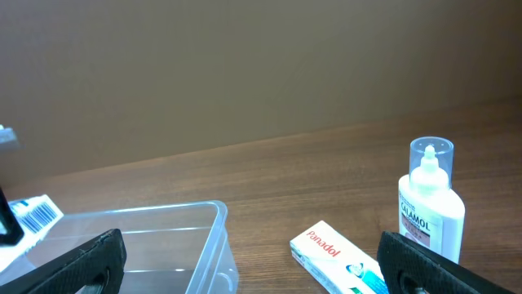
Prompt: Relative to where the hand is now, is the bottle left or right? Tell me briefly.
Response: With the gripper as reference, the bottle sits to the right.

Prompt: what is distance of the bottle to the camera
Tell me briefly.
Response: The bottle is at a depth of 8.3 in.

